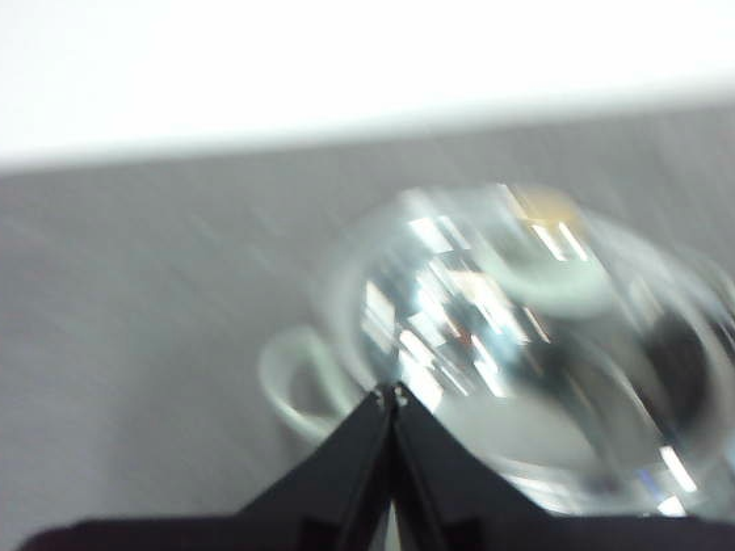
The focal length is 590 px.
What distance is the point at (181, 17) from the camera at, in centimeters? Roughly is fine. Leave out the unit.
71
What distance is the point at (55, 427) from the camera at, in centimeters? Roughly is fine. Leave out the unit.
45
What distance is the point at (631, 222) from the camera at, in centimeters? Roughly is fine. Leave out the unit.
69
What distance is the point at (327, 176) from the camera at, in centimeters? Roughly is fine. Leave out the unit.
77
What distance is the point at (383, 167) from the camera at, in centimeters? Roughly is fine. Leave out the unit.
79
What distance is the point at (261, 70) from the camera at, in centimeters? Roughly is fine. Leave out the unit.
77
